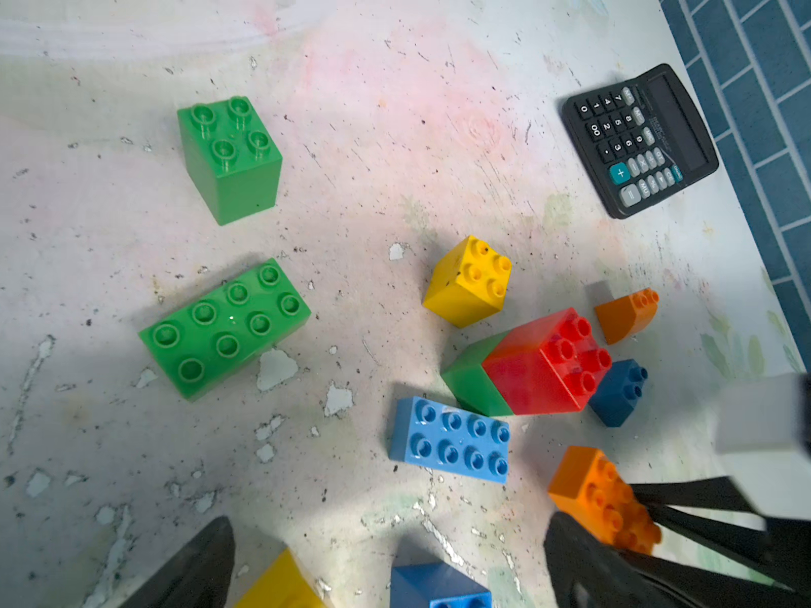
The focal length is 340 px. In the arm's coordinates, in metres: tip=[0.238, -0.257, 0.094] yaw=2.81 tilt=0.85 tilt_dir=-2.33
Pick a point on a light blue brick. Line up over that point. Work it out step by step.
Light blue brick: at (453, 439)
Spot straight below the gripper: (318, 483)
Error right in the picture ≈ 0.065 m
Error up in the picture ≈ 0.019 m
Picture right, in the arm's axes = (cos(yaw), sin(yaw)) = (cos(2.81), sin(2.81)) = (-0.946, 0.326)
Picture up, in the arm's axes = (-sin(yaw), cos(yaw)) = (-0.326, -0.946)
Move = error right × picture right + error up × picture up = 0.065 × (-0.946, 0.326) + 0.019 × (-0.326, -0.946) = (-0.068, 0.003) m
New position = tip + move = (0.238, -0.257) + (-0.068, 0.003) = (0.170, -0.254) m
Length of the move = √((-0.068)² + 0.003²) = 0.068 m
Lined up before the move (within 0.02 m)? 0.068 ≥ 0.02, so no
